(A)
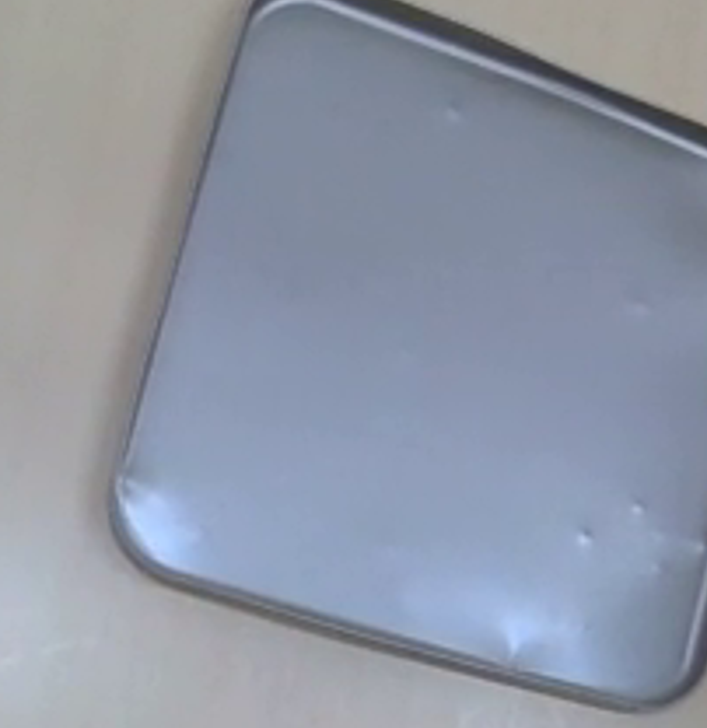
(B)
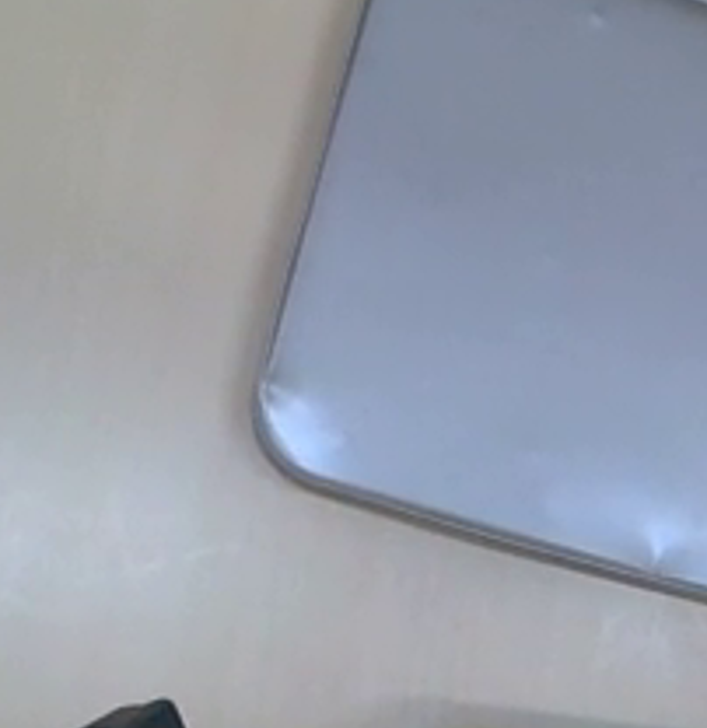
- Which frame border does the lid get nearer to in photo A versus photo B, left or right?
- Left
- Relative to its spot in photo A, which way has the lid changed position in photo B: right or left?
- Right
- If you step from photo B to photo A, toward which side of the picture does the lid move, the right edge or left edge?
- Left edge
